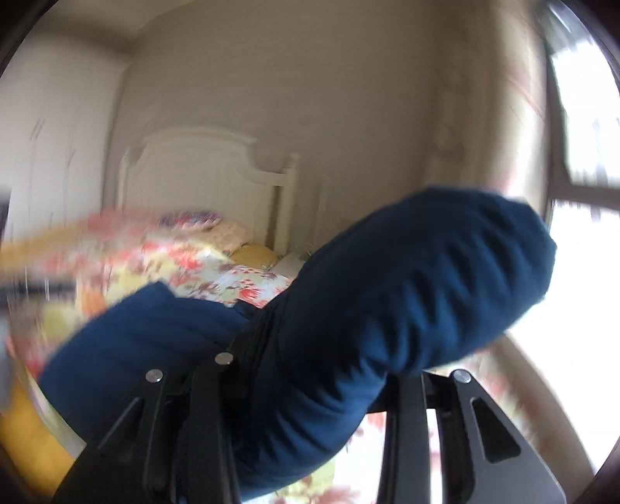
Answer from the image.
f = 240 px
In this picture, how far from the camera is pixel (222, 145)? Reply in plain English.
It's roughly 126.5 cm from the lens.
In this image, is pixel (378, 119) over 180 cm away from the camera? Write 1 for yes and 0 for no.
0
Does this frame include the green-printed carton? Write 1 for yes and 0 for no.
0
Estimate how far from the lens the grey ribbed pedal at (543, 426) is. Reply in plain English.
I don't see the grey ribbed pedal anywhere in the frame.
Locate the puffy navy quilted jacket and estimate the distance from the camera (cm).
(388, 294), 5.4 cm
